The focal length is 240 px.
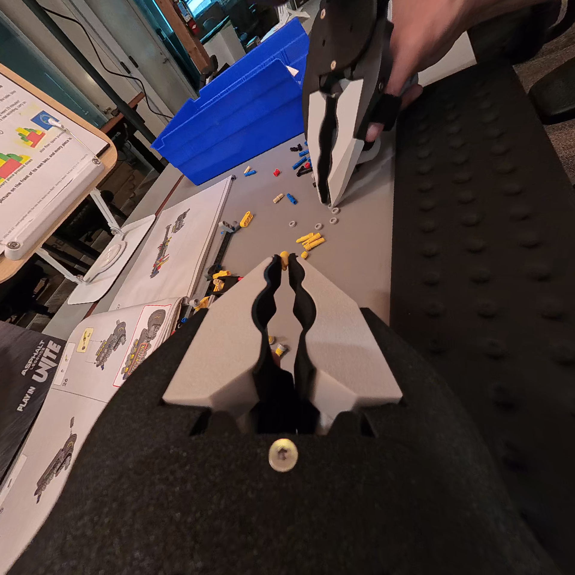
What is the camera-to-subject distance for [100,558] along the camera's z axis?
0.038 m

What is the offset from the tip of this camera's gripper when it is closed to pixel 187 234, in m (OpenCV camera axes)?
(-0.167, -0.075, 0.250)

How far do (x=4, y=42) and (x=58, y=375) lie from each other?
4.943 m

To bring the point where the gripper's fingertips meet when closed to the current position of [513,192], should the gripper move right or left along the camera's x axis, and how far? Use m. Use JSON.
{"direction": "right", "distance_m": 0.143}

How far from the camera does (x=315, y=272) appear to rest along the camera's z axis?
0.119 m

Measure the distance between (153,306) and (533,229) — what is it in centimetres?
35.7

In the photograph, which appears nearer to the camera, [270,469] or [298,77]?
[270,469]

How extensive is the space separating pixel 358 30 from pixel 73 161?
0.480 m

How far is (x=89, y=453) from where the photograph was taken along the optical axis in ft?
0.175

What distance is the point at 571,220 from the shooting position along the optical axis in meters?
0.130

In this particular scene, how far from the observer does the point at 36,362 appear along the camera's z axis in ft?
1.119

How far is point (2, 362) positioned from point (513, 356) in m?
0.519

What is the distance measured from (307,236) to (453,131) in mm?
153

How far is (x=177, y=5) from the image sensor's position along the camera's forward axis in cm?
311.8

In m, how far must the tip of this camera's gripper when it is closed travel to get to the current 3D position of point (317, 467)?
0.116

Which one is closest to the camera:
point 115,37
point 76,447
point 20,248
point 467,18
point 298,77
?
point 467,18

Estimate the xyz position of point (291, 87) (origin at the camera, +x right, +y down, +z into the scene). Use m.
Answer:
(0.006, -0.284, 0.343)

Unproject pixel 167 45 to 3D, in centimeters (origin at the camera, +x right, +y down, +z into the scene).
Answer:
(-230.8, -465.9, 465.3)

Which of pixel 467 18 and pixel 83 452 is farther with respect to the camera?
pixel 467 18

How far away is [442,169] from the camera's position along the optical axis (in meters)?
0.191

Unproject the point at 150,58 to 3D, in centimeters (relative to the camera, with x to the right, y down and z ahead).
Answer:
(-245.1, -410.5, 432.5)

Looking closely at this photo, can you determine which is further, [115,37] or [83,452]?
[115,37]

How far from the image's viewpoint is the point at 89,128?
445mm

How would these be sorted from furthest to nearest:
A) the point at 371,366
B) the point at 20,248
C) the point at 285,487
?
1. the point at 20,248
2. the point at 371,366
3. the point at 285,487

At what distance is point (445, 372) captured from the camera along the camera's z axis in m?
0.121

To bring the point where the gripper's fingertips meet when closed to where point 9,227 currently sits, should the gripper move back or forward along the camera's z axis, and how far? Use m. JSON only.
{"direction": "forward", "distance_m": 0.194}
